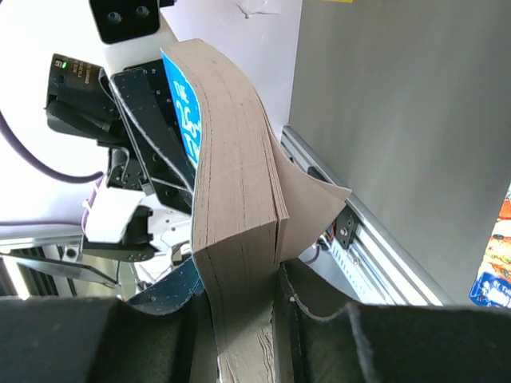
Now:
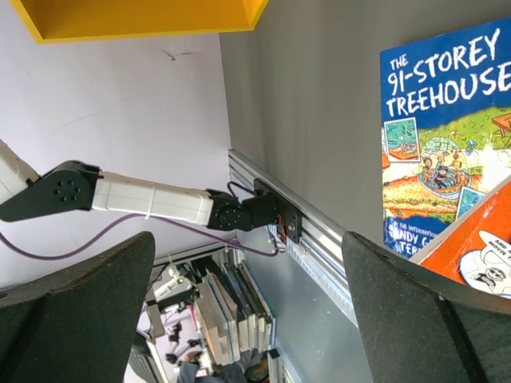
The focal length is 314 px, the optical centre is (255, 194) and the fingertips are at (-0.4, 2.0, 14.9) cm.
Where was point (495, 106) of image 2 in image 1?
out of view
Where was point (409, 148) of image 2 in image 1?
out of view
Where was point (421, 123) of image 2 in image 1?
out of view
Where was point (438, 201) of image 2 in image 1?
out of view
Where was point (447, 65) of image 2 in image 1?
out of view
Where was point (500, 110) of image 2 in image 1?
out of view
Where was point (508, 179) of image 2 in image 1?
out of view
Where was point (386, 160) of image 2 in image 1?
[506, 212]
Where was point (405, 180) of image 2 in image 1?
out of view
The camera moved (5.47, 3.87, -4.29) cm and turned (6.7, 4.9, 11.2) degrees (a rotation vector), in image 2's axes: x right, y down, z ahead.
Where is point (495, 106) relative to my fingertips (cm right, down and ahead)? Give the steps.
Same point in image 1: out of view, so can't triangulate
Depth by eye ≈ 20.2 cm
Right of the camera ≈ 15.7 cm
Down from the camera ≈ -5.7 cm
From the fingertips = (right, down, depth) - fingertips = (15.7, -5.7, 20.2) - (-0.4, 2.0, 14.9) = (16.1, -7.7, 5.3) cm
Would closing now pinch that exact spot? no
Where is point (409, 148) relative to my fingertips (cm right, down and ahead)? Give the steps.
Same point in image 1: out of view, so can't triangulate
Depth by eye ≈ 27.6 cm
Right of the camera ≈ 13.7 cm
Down from the camera ≈ -4.0 cm
From the fingertips = (right, down, depth) - fingertips = (13.7, -4.0, 27.6) - (-0.4, 2.0, 14.9) = (14.1, -6.0, 12.7) cm
Would closing now pinch that exact spot? no
